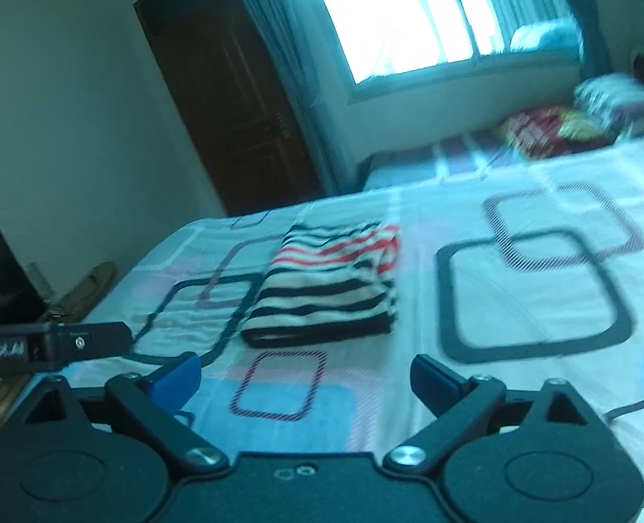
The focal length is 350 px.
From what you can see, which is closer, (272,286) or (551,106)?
(272,286)

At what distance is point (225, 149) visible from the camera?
7.617ft

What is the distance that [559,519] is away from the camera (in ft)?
0.110

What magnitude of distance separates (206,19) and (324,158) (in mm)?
1258

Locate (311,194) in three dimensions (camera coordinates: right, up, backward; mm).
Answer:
(-69, 461, -2349)

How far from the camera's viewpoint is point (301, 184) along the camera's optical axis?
2330mm

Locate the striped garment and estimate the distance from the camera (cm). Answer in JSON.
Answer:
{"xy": [328, 290], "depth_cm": 48.7}

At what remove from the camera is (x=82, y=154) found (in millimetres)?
1512

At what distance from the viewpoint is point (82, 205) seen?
59.40 inches

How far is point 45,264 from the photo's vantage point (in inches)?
50.60

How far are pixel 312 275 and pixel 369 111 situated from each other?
1773 mm

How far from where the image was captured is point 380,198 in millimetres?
771

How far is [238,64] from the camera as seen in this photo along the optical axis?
1.943 meters

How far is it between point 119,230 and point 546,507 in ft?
6.819

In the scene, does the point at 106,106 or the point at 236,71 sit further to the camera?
the point at 236,71

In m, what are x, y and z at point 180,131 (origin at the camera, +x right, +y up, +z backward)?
(-1.009, 0.946, -2.232)

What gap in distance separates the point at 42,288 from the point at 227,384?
138.3cm

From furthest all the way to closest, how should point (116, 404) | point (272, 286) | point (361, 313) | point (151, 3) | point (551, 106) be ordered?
1. point (151, 3)
2. point (551, 106)
3. point (272, 286)
4. point (361, 313)
5. point (116, 404)
